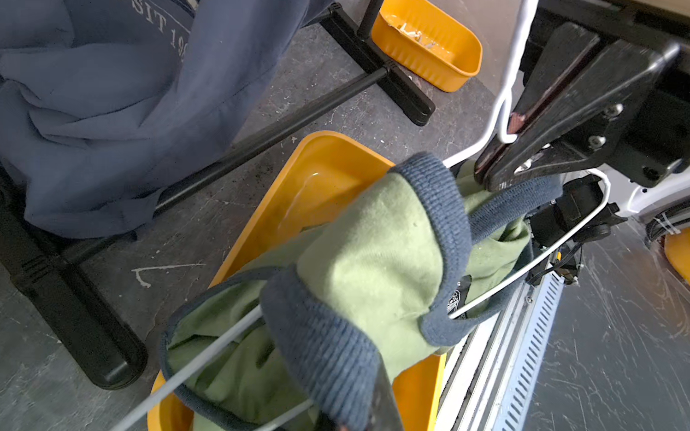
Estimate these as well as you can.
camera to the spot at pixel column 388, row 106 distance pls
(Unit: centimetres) 57.7 cm.
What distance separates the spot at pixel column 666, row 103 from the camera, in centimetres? 13.3 cm.
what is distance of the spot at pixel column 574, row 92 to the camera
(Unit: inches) 5.1 in.
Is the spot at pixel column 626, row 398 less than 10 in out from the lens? Nope.
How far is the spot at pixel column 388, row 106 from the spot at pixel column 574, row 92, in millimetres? 470 mm.
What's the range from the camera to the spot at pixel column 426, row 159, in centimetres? 9.0 cm.
